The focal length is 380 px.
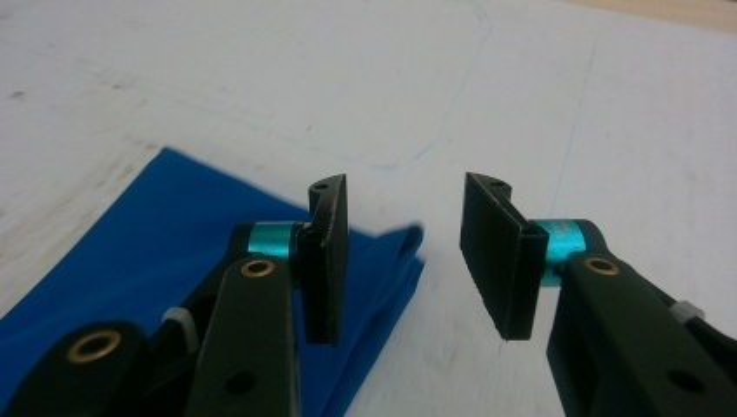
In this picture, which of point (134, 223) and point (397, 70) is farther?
point (397, 70)

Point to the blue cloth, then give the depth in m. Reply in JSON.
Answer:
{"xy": [174, 244], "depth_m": 0.192}

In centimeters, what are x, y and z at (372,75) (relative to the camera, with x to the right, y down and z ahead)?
(0.3, -9.1, 25.8)

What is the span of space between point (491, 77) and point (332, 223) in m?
0.208

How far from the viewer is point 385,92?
0.814 ft

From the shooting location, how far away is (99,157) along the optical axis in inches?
9.26

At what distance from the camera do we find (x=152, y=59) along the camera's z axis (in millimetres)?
285

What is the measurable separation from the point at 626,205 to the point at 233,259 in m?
0.197

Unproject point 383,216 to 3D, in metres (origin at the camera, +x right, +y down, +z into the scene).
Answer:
(0.008, 0.004, 0.200)

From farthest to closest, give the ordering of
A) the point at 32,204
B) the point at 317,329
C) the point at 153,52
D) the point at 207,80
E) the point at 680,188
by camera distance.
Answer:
the point at 153,52
the point at 207,80
the point at 32,204
the point at 680,188
the point at 317,329

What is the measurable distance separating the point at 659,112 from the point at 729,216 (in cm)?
7.3

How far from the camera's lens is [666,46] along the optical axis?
0.837ft

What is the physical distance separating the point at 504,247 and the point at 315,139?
16.6 cm

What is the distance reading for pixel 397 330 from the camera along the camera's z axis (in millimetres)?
169

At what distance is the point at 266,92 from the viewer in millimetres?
256

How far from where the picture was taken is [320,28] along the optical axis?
0.291 metres

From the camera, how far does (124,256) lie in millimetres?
193

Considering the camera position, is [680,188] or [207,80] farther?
[207,80]
